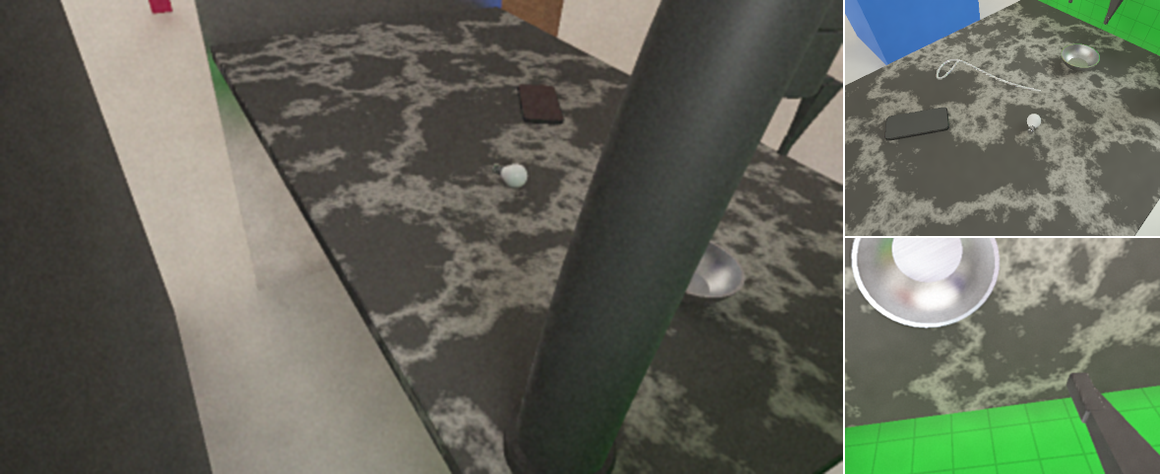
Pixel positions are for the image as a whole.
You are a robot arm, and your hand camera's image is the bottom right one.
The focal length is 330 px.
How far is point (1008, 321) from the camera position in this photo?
0.31 meters

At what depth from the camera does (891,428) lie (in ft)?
1.42

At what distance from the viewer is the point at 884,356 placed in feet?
1.04

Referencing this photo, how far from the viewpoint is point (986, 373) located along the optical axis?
354 millimetres

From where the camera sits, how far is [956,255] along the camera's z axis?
254mm

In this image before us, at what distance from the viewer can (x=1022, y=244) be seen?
26.2 cm

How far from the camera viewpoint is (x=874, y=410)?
36.7 cm

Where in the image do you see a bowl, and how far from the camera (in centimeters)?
(925, 259), 25.1 centimeters

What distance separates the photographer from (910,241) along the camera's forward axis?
0.24 meters
